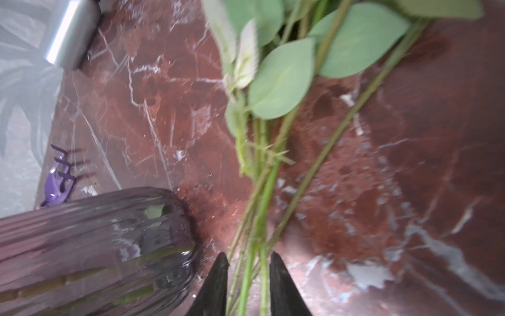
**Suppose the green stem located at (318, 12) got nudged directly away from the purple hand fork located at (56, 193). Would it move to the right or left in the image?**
Right

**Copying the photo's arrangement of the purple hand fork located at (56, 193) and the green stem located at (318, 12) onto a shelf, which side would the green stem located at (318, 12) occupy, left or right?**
Right

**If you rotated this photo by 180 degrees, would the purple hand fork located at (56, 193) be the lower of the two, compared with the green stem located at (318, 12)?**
No

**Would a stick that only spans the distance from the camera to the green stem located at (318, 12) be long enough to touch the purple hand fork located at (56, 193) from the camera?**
No

